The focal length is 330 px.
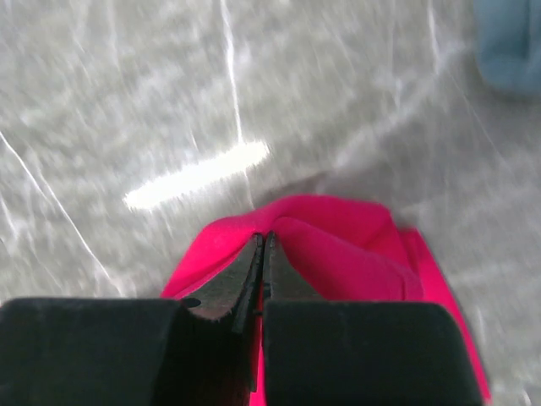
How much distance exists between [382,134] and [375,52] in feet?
0.154

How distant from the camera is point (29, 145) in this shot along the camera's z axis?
0.787 ft

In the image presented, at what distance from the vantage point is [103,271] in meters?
0.253

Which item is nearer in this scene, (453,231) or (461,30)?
(461,30)

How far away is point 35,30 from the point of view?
0.722ft

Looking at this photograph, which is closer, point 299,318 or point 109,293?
point 299,318

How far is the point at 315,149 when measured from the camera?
0.206m

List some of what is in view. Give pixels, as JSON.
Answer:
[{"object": "red t-shirt", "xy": [347, 245]}]

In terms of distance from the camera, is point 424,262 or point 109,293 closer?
point 424,262

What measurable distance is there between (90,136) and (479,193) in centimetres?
25.7

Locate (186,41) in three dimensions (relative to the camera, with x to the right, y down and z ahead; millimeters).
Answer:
(-57, -100, 205)

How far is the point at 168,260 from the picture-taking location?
9.48 inches

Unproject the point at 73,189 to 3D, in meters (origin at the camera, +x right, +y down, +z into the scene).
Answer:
(-0.150, -0.009, 0.242)

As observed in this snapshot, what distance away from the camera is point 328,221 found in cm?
17.9

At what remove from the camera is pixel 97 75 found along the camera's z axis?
0.219 meters

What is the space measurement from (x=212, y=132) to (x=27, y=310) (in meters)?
0.191

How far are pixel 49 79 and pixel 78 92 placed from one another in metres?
0.023

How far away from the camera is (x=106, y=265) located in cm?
25.1
